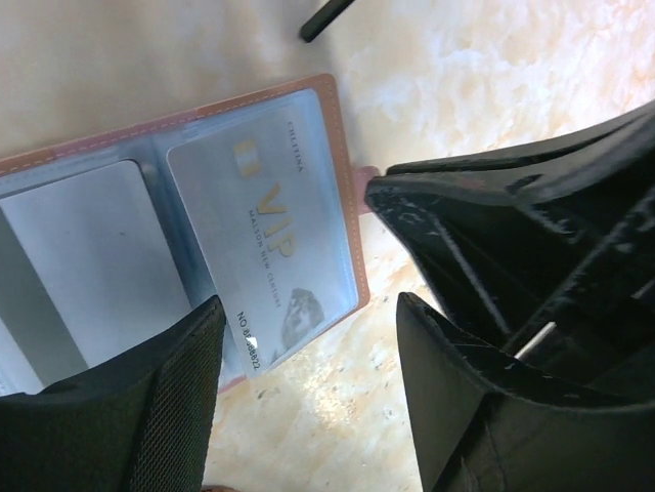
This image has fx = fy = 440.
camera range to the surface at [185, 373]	9.6 cm.
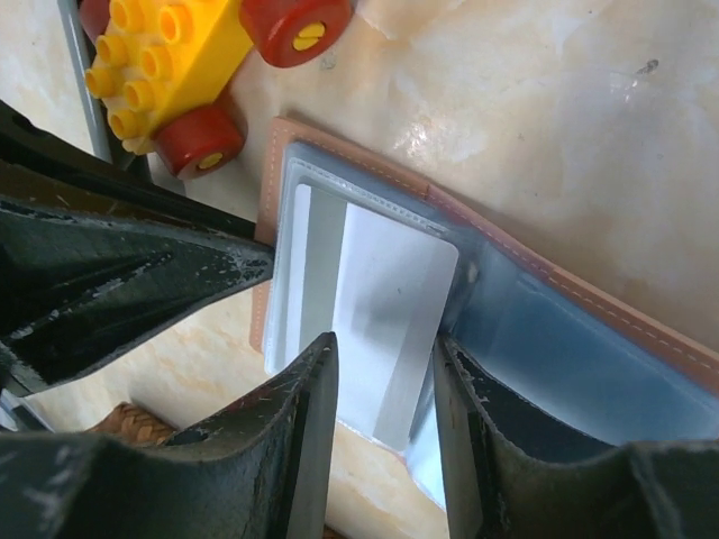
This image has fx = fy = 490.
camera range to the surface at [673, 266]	10.6 cm.
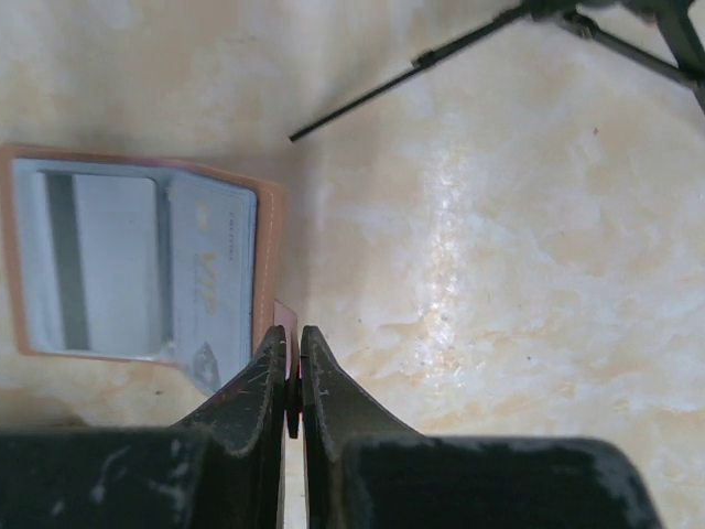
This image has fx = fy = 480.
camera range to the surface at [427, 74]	20.1 cm.
